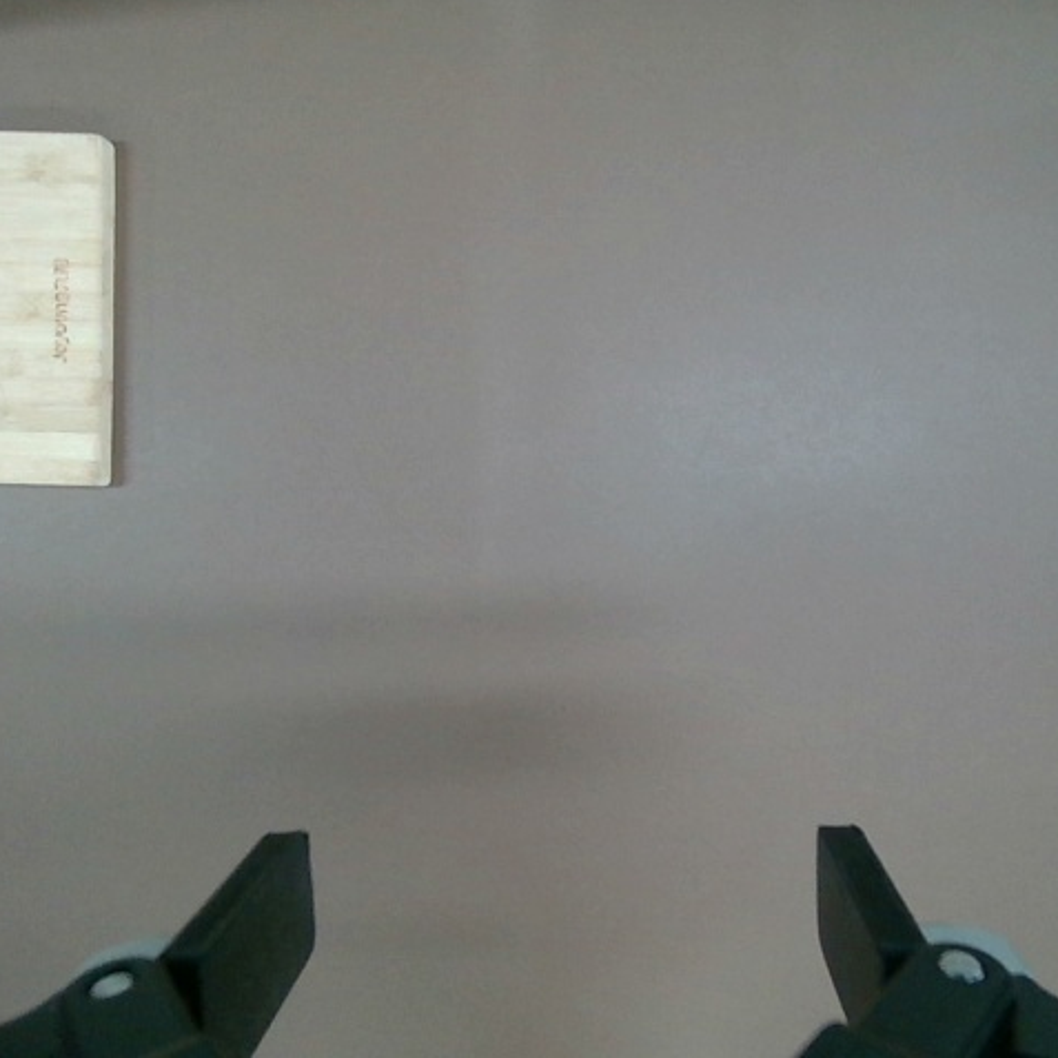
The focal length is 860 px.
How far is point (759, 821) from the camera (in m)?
0.60
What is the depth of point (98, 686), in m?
0.61
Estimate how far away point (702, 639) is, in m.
0.60
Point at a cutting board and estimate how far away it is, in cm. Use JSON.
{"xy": [7, 209], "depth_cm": 58.0}
